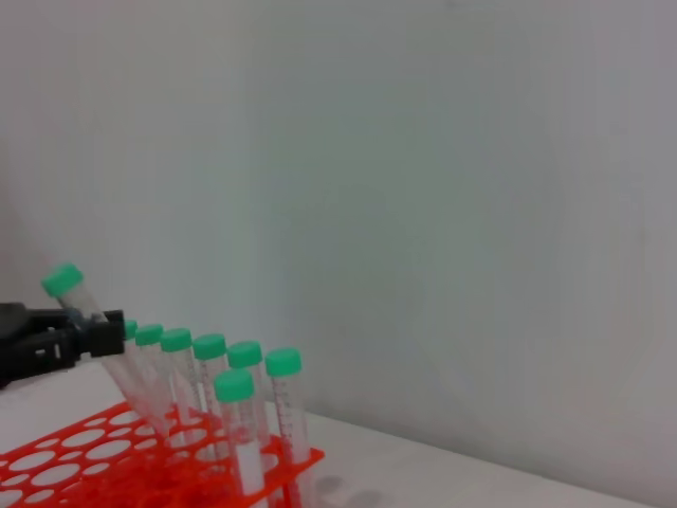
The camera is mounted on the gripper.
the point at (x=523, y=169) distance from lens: 41.9 centimetres
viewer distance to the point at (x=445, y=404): 50.5 centimetres
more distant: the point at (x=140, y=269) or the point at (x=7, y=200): the point at (x=7, y=200)
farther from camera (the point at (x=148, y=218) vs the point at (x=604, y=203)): the point at (x=148, y=218)
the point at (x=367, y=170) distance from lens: 49.8 centimetres
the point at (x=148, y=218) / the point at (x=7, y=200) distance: 31.3 centimetres
